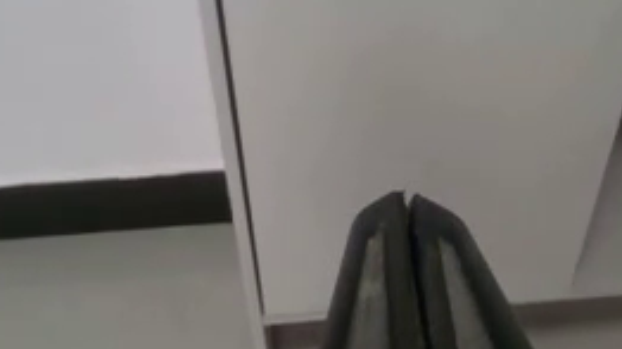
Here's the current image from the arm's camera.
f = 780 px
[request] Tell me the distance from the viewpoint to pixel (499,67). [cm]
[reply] around 50.1 cm
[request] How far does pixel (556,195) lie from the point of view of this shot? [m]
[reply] around 0.575 m
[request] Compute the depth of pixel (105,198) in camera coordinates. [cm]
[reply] around 88.1 cm
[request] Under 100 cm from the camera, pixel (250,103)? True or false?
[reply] true
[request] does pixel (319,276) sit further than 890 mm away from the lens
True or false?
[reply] false
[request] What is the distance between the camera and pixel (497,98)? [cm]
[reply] around 51.5 cm
